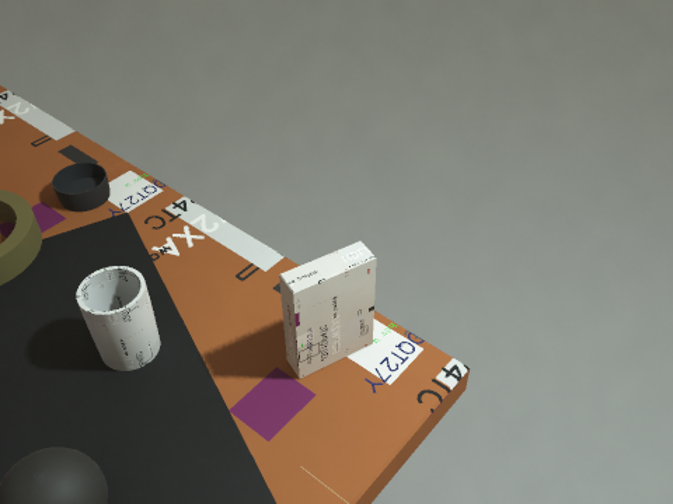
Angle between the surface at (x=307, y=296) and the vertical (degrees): 1
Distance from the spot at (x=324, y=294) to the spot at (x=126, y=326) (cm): 13.0
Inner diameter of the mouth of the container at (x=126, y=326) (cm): 3.8
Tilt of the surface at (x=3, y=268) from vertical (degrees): 0
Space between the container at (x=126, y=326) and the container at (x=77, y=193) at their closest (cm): 14.2
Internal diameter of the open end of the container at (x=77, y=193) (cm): 4.3
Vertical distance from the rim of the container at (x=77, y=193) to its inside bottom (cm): 1.5
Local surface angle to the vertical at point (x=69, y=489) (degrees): 52
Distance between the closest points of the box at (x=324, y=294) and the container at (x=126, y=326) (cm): 9.0
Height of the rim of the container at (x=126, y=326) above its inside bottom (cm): 5.4
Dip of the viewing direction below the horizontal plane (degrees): 44
